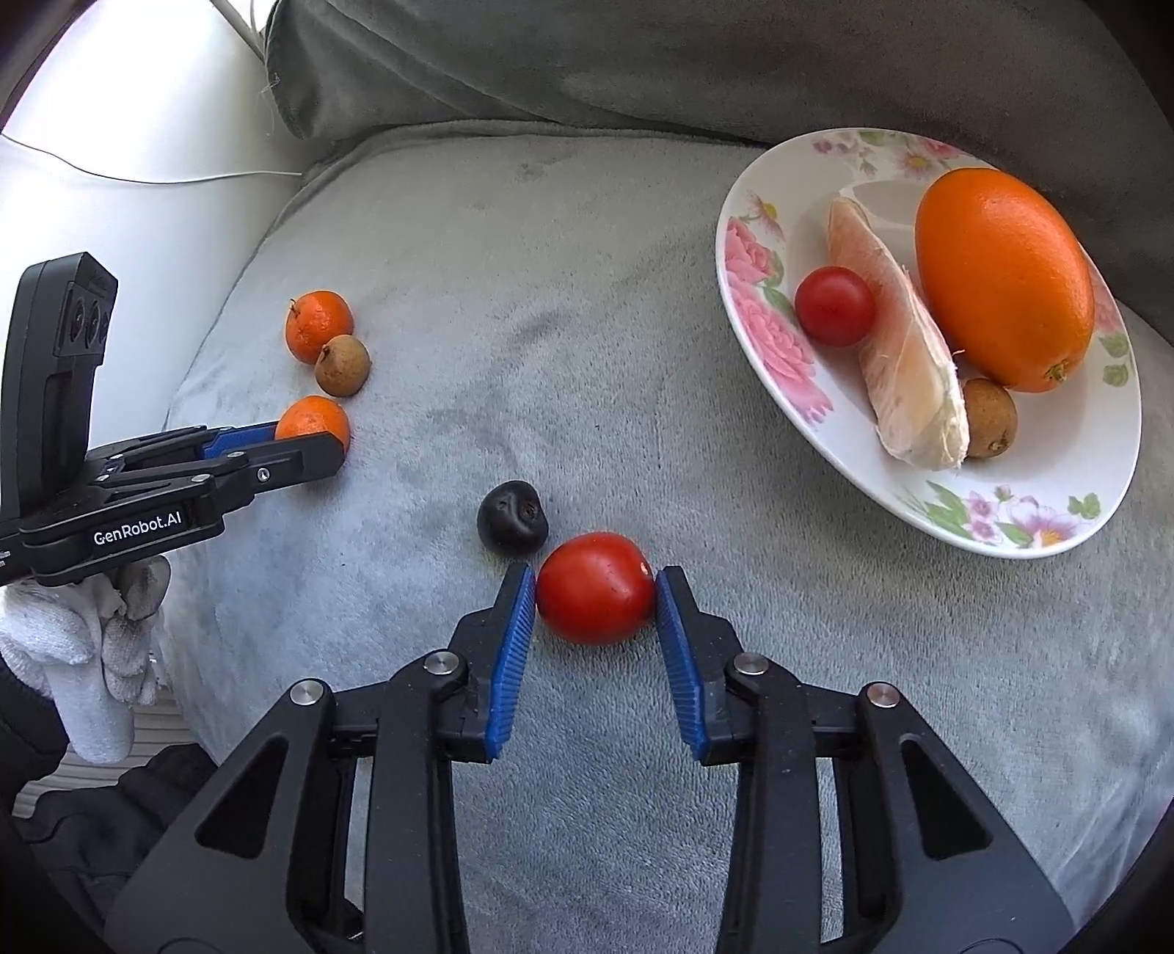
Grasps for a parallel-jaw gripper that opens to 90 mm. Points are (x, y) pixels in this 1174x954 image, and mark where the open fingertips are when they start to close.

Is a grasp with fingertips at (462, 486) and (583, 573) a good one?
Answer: Yes

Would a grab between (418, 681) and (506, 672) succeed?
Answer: No

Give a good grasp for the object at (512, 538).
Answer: [[469, 536], [564, 510]]

